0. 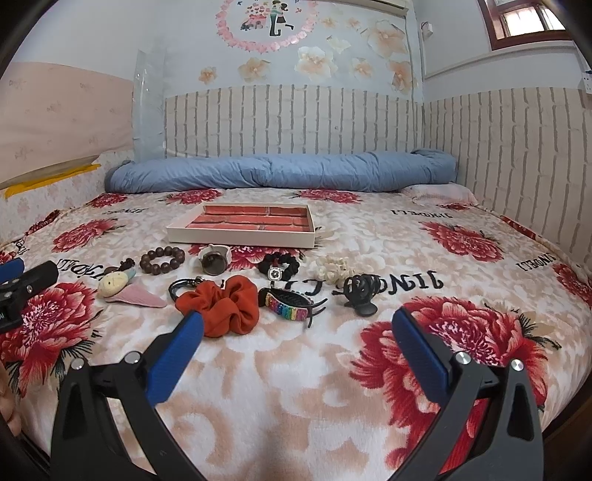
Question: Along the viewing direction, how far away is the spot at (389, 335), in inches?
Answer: 9.1 inches

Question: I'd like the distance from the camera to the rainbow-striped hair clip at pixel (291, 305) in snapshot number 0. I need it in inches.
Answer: 10.6 inches

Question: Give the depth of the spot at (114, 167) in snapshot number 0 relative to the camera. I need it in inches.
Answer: 40.7 inches

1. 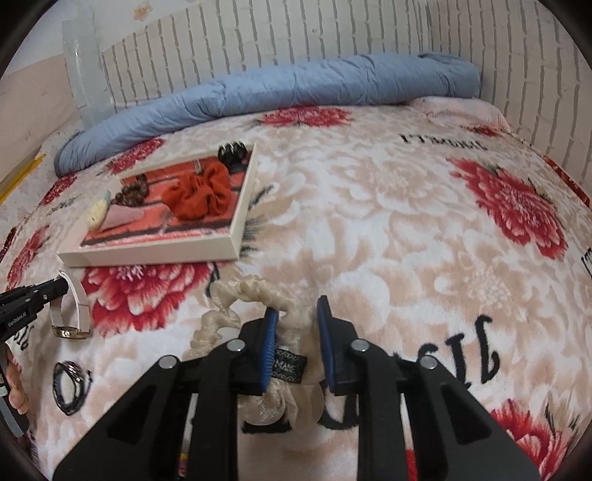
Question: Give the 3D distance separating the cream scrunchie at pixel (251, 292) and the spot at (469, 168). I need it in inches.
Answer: 17.6 inches

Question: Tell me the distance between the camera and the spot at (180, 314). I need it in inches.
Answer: 7.3 inches

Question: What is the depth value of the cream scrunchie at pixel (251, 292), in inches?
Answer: 4.6 inches

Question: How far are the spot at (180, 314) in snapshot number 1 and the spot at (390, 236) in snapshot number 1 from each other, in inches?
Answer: 8.8 inches

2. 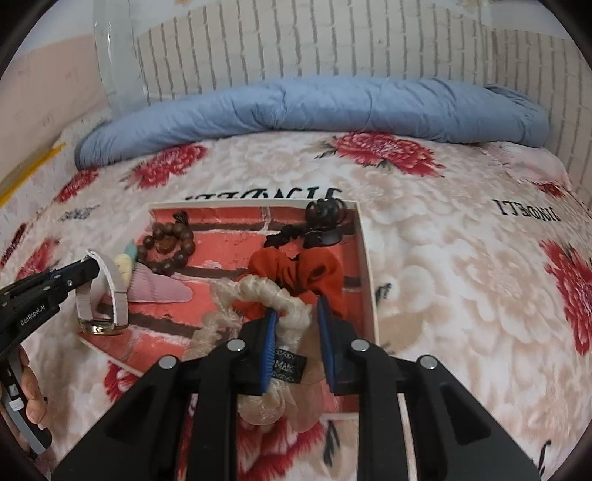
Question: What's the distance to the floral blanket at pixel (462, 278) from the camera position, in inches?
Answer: 8.3 inches

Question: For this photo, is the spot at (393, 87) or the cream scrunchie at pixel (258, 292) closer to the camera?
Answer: the cream scrunchie at pixel (258, 292)

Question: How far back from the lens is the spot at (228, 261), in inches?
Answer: 10.2 inches

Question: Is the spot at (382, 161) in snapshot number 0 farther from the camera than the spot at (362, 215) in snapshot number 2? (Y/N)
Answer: Y

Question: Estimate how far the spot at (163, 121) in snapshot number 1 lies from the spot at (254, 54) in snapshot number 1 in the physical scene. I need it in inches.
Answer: 23.2 inches

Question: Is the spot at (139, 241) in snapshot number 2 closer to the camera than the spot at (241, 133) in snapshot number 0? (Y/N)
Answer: Y

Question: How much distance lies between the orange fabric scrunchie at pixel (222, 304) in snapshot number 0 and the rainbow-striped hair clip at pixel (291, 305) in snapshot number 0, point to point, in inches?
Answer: 3.3 inches

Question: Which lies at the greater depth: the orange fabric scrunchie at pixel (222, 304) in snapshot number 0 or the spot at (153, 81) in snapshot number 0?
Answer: the spot at (153, 81) in snapshot number 0

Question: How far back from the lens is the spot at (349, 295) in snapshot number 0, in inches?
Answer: 11.3 inches

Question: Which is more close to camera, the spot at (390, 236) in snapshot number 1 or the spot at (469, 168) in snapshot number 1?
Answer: the spot at (390, 236) in snapshot number 1

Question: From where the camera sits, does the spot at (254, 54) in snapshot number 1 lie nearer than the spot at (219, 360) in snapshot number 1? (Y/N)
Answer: N

